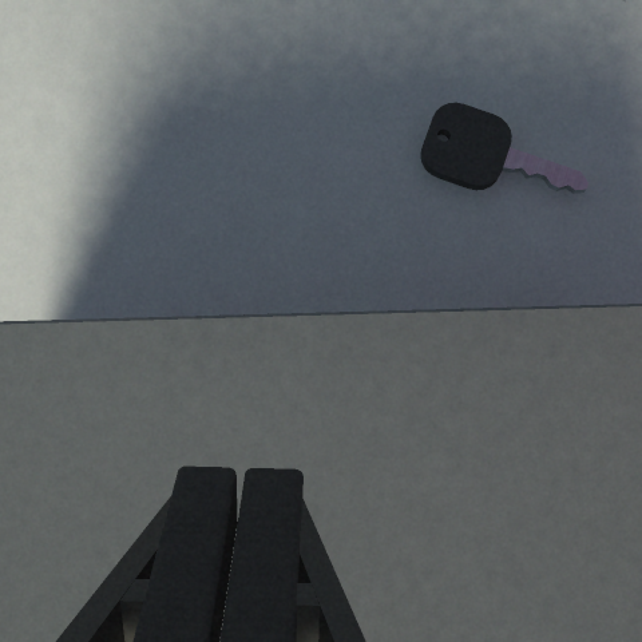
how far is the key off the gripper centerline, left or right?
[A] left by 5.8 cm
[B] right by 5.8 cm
B
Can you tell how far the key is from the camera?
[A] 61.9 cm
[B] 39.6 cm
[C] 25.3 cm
C
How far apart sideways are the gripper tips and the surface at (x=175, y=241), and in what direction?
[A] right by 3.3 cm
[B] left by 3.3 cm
B
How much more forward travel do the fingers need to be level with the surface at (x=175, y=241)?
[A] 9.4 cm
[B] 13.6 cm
B
